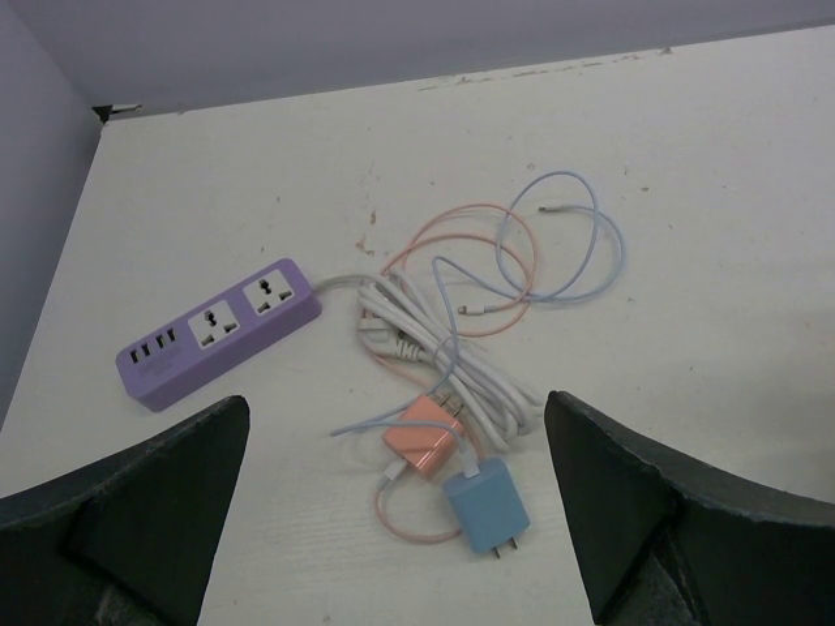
Which way should a wrist camera swing, right or left, to re-center its view from the purple strip at (x=221, y=333) to the blue charger at (x=484, y=511)? Answer: right
Suppose the orange charger at (x=424, y=445) is dragged straight away from the purple strip at (x=221, y=333). Which way does it move in the camera's view, left or right? Answer: right
If a printer prints this photo starting from its bottom edge, which of the orange charger at (x=424, y=445) or the purple strip at (x=221, y=333) gets printed first? Answer: the orange charger
